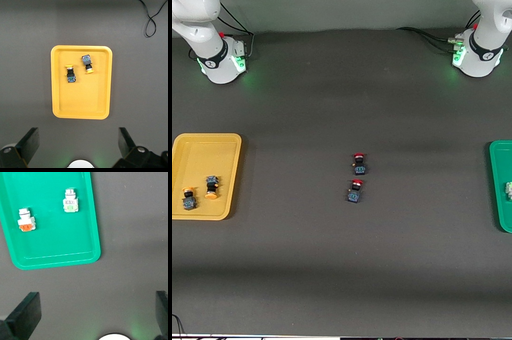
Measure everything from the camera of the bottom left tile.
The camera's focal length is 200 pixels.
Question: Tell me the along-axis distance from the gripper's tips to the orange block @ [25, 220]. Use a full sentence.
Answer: Along where the gripper points, the separation between its tips and the orange block @ [25, 220] is 38.4 centimeters.

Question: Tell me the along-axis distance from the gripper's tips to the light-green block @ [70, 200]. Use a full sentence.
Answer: Along where the gripper points, the separation between its tips and the light-green block @ [70, 200] is 37.5 centimeters.

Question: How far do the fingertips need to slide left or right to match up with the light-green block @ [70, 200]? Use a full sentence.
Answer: The off-center distance of the light-green block @ [70, 200] from the gripper centerline is 10.0 centimeters left.

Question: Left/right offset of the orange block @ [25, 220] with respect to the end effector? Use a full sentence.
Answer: The left/right displacement of the orange block @ [25, 220] relative to the tool tip is 22.6 centimeters left.

